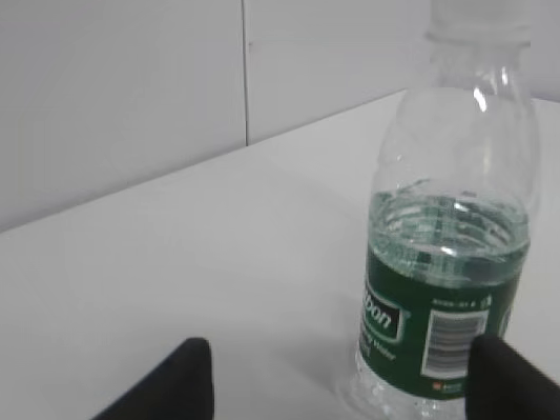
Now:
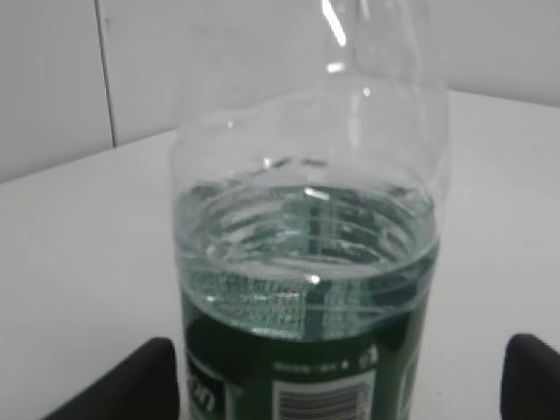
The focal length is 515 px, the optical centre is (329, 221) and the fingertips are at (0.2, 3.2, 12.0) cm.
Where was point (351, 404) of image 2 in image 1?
[473, 329]
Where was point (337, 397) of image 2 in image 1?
[466, 323]
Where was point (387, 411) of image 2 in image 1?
[492, 336]
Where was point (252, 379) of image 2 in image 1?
[418, 308]
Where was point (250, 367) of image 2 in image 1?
[417, 301]
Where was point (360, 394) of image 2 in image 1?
[479, 323]
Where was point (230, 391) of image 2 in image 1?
[403, 314]
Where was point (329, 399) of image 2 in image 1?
[461, 323]
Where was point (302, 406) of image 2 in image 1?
[445, 326]
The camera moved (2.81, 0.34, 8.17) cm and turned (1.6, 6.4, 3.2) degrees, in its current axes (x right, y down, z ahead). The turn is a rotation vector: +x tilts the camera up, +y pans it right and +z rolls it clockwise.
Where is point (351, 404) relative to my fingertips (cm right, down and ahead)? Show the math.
In image 1: (473, 329)
Lens distortion: small
Without the rotation = (473, 329) rotated by (-1.6, -6.4, -3.2) degrees = (419, 335)
Shift in y = 335 − 404 = -69 px
Pixels from centre = 335 − 221 = 114 px
Depth = (focal length × move down − pixels from centre × move ahead) ÷ shift = (515 × 0.34 − 114 × 8.17) ÷ (-69) = (175.1 − 931.38) ÷ (-69) = -756.28 ÷ (-69) = 11.0 cm
Right of the camera = (x − centre x) × depth ÷ focal length = (351 − 329) × 11.0 ÷ 515 = 0.5 cm
Down from the camera = (y − centre y) × depth ÷ focal length = (404 − 221) × 11.0 ÷ 515 = 3.9 cm
From the fingertips = (right, down, depth) − fingertips = (0.5, 3.9, 11.0) − (0.2, 3.2, 12.0) = (0.3, 0.7, -1.0) cm
Between the fingers? yes
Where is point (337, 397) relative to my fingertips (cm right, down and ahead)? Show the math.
In image 1: (466, 323)
Lens distortion: small
Without the rotation = (466, 323) rotated by (-1.6, -6.4, -3.2) degrees = (412, 329)
Shift in x = 412 − 337 = 75 px
Pixels from centre = 412 − 329 = 83 px
Depth = (focal length × move right − pixels from centre × move ahead) ÷ shift = (515 × 2.81 − 83 × 8.17) ÷ 75 = (1447.15 − 678.11) ÷ 75 = 769.04 ÷ 75 = 10.3 cm
Right of the camera = (x − centre x) × depth ÷ focal length = (337 − 329) × 10.3 ÷ 515 = 0.2 cm
Down from the camera = (y − centre y) × depth ÷ focal length = (397 − 221) × 10.3 ÷ 515 = 3.5 cm
From the fingertips = (right, down, depth) − fingertips = (0.2, 3.5, 10.3) − (0.2, 3.2, 12.0) = (0.0, 0.3, -1.7) cm
Between the fingers? yes
